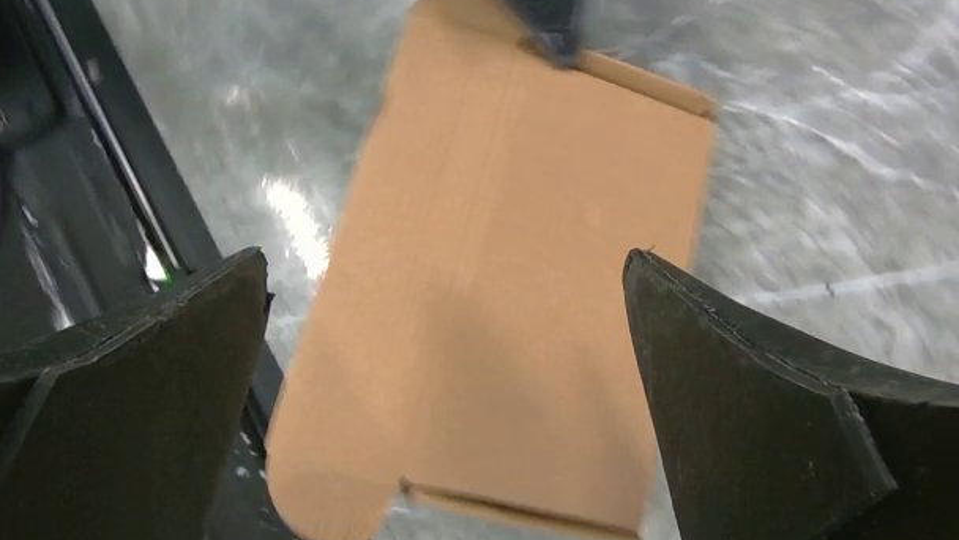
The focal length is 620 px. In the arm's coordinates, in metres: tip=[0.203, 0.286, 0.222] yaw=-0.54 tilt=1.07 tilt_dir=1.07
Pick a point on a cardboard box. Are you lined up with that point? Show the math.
Cardboard box: at (462, 376)
Where the gripper would land if lowered vertically: (472, 280)
Gap right in the image ≈ -0.003 m
Gap up in the image ≈ -0.036 m
Image right, in the arm's axes = (cos(yaw), sin(yaw)) = (cos(-0.54), sin(-0.54)) = (0.858, -0.514)
Image up, in the arm's axes = (-sin(yaw), cos(yaw)) = (0.514, 0.858)
Move = gap right · image right + gap up · image up = -0.003 · (0.858, -0.514) + (-0.036) · (0.514, 0.858) = (-0.021, -0.029) m
Target = tip + move = (0.203, 0.286) + (-0.021, -0.029) = (0.182, 0.257) m
Length of the move = √((-0.021)² + (-0.029)²) = 0.036 m
Lined up (within 0.02 m)? 0.036 ≥ 0.02, so no
